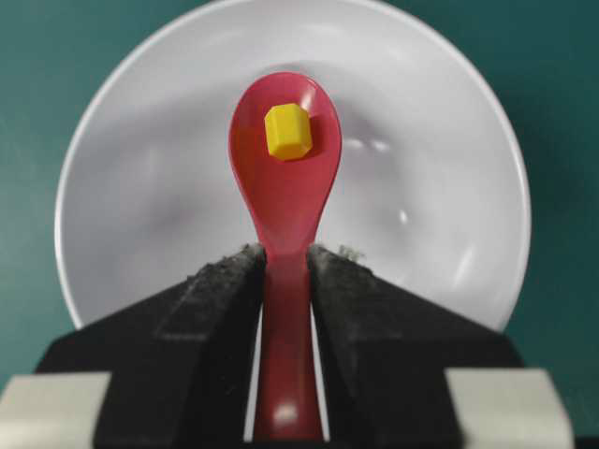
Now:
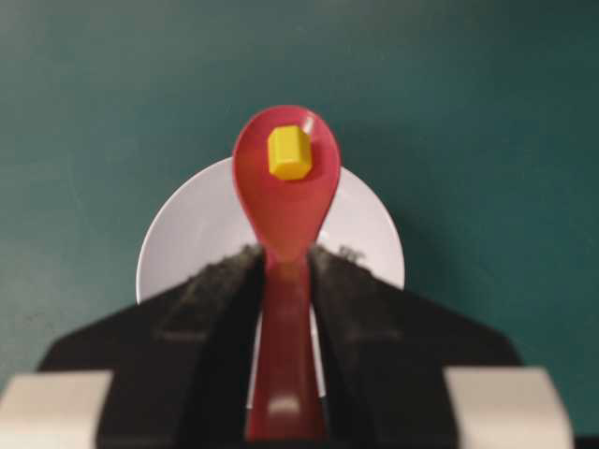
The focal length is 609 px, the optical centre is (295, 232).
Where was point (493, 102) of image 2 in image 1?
out of view
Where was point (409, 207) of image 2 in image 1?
[508, 85]
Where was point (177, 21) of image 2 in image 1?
out of view
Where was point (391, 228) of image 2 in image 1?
[506, 135]
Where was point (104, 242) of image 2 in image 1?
[27, 156]
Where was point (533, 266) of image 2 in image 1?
out of view
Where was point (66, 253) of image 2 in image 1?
out of view
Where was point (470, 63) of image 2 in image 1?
out of view
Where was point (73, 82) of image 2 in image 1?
out of view
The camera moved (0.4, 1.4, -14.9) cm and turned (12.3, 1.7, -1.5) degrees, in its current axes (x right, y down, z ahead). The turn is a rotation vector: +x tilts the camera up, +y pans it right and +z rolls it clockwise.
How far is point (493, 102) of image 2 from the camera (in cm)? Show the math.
In image 1: out of view, so can't triangulate
Estimated depth: about 42.3 cm
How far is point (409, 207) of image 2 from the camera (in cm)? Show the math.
In image 1: (508, 85)
Lens distortion: small
With the camera's turn undone = (508, 85) rotated by (-12.3, -1.7, 1.5) degrees = (484, 224)
Disparity in x = 484 - 409 = 75 px
Pixels from centre = 484 - 295 = 189 px
Depth = (focal length * move right - pixels from centre * move ahead) / disparity = (609 * 0.4 - 189 * (-14.9)) / 75 = (243.6 - (-2816.1)) / 75 = 3059.7 / 75 = 40.8 cm
